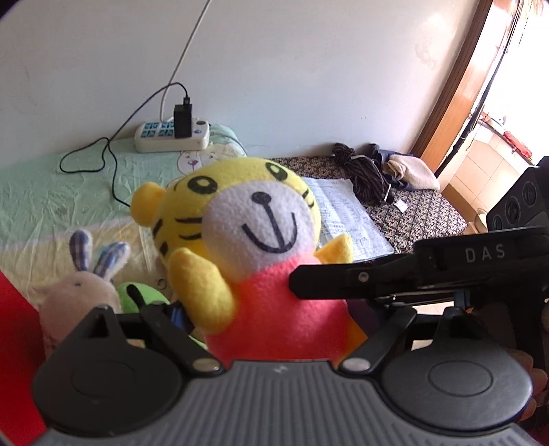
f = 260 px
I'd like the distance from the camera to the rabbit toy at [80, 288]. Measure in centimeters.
15.6 centimeters, roughly.

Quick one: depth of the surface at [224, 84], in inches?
Close to 21.1 inches.

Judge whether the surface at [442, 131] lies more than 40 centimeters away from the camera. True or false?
true

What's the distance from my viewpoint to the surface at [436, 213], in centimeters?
It's about 83.2 centimeters away.

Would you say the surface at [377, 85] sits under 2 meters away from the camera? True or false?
true

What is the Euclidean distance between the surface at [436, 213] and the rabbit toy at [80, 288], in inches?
About 39.6 inches, straight-line.

